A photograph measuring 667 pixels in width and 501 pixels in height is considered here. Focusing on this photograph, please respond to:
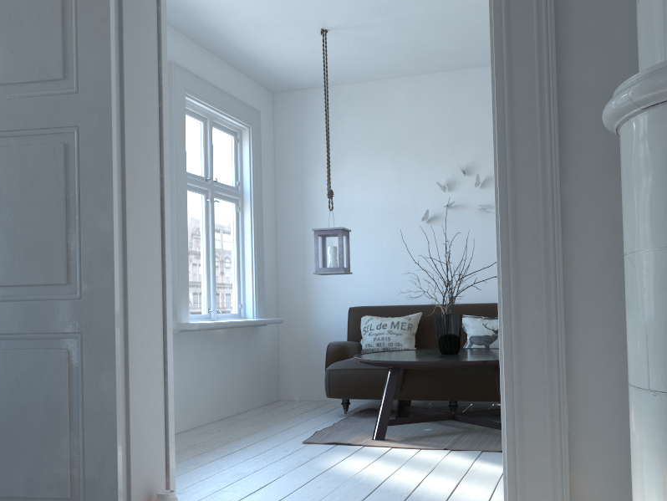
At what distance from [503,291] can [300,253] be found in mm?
4620

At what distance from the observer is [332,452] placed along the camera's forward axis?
4.20 m

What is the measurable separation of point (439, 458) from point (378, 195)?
3007 mm

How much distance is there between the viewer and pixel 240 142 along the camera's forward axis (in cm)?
625

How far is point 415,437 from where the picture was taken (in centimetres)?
462

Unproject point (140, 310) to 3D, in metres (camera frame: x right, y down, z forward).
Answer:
(-0.70, 0.22, 2.68)

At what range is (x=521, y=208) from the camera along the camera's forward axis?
84.7 inches

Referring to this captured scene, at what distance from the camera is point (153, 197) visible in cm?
281

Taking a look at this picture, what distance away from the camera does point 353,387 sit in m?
5.44

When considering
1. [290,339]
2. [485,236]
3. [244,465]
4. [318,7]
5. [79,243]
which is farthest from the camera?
[290,339]

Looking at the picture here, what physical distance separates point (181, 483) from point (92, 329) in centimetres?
132

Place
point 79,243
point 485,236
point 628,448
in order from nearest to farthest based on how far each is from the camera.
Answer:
point 628,448 < point 79,243 < point 485,236

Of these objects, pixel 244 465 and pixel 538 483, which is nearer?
pixel 538 483

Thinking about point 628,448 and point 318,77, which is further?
point 318,77

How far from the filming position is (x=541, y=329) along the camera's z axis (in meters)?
2.11

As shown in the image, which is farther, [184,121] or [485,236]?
[485,236]

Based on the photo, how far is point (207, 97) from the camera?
5552 mm

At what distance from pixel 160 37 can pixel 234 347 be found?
3.35 m

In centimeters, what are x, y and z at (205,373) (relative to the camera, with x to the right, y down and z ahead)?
(-94, 90, 541)

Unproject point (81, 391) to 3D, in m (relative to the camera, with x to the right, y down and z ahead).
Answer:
(-0.87, 0.49, 2.54)

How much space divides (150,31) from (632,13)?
1.71m

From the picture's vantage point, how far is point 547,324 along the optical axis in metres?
2.10

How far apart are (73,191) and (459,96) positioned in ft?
14.3
